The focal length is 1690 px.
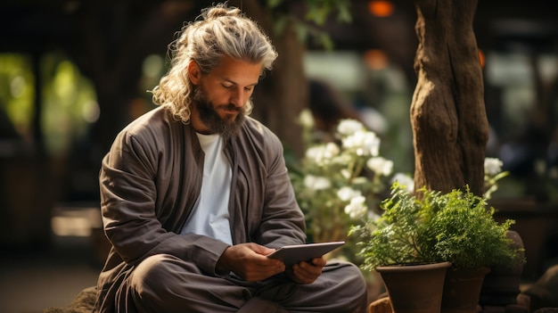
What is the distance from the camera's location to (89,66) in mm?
19739

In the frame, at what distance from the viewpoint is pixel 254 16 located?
11546 millimetres

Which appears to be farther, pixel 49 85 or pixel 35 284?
pixel 49 85

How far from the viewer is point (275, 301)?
672 centimetres

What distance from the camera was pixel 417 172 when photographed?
771 cm

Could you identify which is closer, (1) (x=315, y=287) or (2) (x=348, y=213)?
(1) (x=315, y=287)

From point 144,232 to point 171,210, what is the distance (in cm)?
35

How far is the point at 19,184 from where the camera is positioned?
18.8m

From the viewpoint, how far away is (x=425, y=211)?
22.4 feet

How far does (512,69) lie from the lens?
112ft

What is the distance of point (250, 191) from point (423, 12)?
1.19m

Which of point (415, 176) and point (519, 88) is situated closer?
point (415, 176)

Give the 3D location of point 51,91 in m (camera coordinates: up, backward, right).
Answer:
(1.70, -44.16, -5.95)

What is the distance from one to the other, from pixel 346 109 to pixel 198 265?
8.16m

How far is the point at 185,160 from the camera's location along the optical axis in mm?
6907

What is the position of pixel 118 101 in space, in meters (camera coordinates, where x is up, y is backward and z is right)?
(0.64, -19.56, -1.85)

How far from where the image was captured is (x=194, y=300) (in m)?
6.32

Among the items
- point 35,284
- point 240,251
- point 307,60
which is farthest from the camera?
point 307,60

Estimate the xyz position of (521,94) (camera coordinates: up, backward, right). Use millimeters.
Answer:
(1267, -34332, 4914)

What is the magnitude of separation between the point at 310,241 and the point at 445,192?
2.82 m

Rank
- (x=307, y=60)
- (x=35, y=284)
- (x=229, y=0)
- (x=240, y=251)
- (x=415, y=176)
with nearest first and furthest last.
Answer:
(x=240, y=251)
(x=415, y=176)
(x=229, y=0)
(x=35, y=284)
(x=307, y=60)

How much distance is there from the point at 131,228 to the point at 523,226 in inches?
195

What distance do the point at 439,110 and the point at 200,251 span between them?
4.73ft
